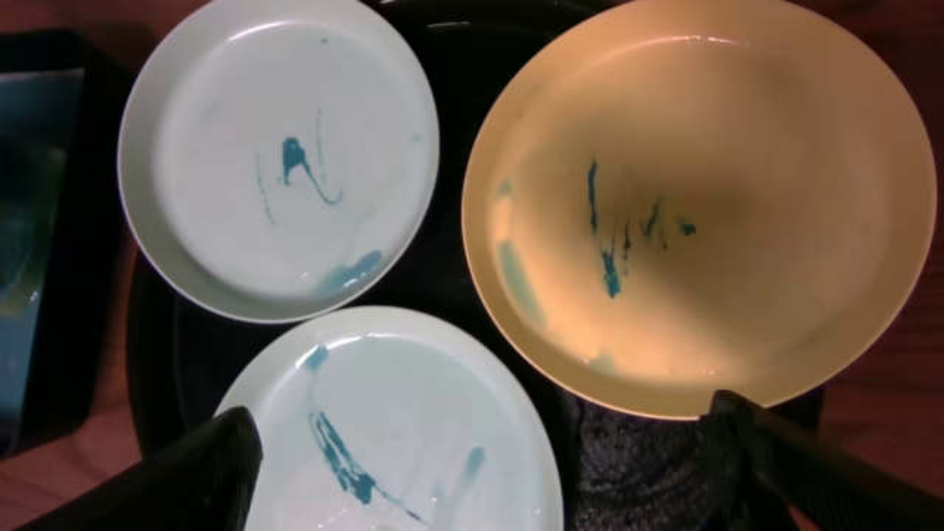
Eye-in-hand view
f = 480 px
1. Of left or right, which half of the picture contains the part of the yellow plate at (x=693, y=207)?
right
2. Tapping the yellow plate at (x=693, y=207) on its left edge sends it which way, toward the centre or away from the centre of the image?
away from the centre
